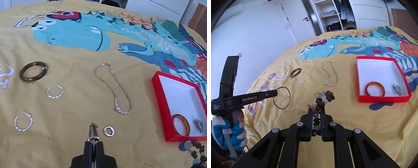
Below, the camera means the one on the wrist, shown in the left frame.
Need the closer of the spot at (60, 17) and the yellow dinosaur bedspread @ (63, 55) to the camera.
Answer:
yellow dinosaur bedspread @ (63, 55)
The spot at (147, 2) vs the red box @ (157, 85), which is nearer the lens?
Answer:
red box @ (157, 85)
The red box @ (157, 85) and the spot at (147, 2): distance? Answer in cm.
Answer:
141.3
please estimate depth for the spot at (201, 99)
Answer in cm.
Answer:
38.2
